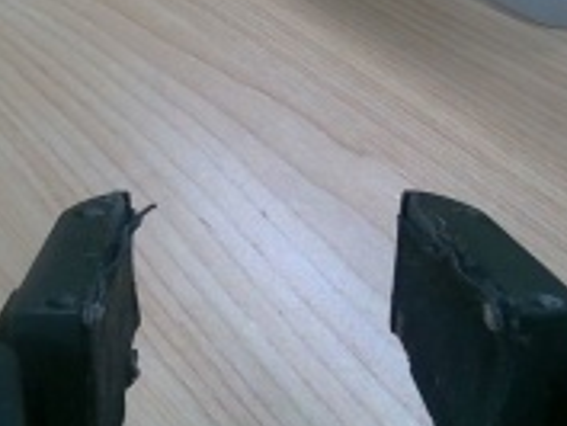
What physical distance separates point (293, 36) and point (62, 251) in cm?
16.9

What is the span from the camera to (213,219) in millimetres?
204

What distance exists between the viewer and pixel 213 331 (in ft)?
0.610

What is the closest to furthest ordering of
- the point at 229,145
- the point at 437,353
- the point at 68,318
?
the point at 68,318 → the point at 437,353 → the point at 229,145

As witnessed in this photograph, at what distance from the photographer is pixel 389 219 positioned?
19.7cm

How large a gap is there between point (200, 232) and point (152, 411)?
5.3cm

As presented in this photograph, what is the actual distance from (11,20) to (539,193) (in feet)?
0.651

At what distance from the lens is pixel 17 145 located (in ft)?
0.746

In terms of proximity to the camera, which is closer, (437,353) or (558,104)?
(437,353)

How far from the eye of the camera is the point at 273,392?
176 mm

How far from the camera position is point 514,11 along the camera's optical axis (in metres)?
0.229

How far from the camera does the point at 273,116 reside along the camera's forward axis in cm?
22.0

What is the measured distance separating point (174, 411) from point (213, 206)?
6.1 centimetres

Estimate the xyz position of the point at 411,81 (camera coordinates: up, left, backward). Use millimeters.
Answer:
(41, -39, -221)

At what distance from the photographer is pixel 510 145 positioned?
20.5 cm

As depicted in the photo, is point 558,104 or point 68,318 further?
point 558,104

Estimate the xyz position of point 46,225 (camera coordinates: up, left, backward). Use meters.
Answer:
(-0.004, 0.074, -0.209)

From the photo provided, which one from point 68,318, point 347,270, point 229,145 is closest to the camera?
point 68,318

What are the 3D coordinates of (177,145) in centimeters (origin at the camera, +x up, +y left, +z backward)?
(2.1, 3.4, -21.9)

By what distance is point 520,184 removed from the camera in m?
0.198

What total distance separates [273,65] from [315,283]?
3.15 inches

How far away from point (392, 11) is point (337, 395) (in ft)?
0.428
